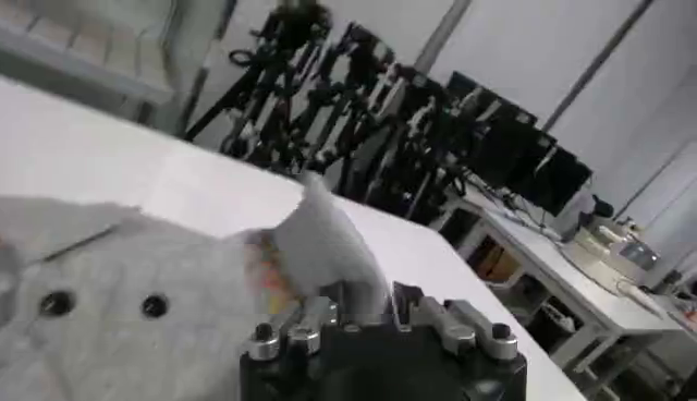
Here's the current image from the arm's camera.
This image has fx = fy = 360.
Question: depth of the spot at (548, 232)
Answer in metres. A rough figure will do. Reply in plain English.
Answer: Somewhere near 1.9 meters.

Question: depth of the spot at (643, 180)
Answer in metres. A rough figure will do. Reply in plain English.
Answer: Somewhere near 3.6 meters.

Question: depth of the spot at (325, 72)
Answer in metres. A rough figure will do. Reply in plain English.
Answer: Somewhere near 1.0 meters.

Question: depth of the spot at (361, 85)
Answer in metres. A rough figure will do. Reply in plain English.
Answer: Somewhere near 1.2 meters.

Question: depth of the spot at (229, 116)
Answer in metres. A rough figure will do. Reply in plain English.
Answer: Somewhere near 1.1 meters.

Question: depth of the spot at (490, 266)
Answer in metres. A rough figure will do. Reply in plain English.
Answer: Somewhere near 2.5 meters.

